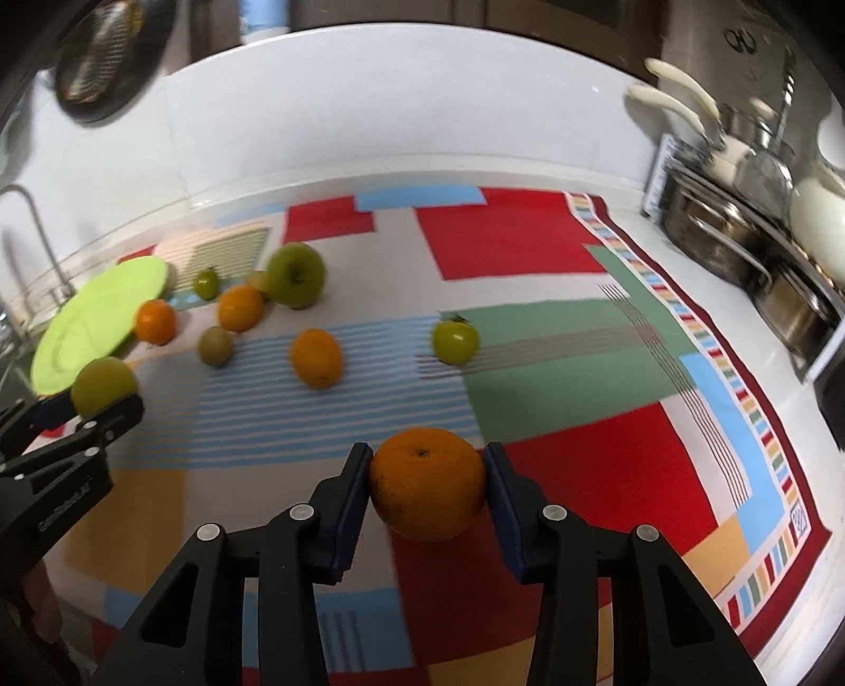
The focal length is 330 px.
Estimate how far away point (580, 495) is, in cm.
14.3
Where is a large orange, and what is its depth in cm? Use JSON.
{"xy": [426, 475], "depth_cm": 9.2}
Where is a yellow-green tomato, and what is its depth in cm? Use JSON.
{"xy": [456, 339], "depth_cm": 18.6}
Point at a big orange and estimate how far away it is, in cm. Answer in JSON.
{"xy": [153, 317], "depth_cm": 18.6}
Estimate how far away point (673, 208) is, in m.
0.36
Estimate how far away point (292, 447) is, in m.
0.16
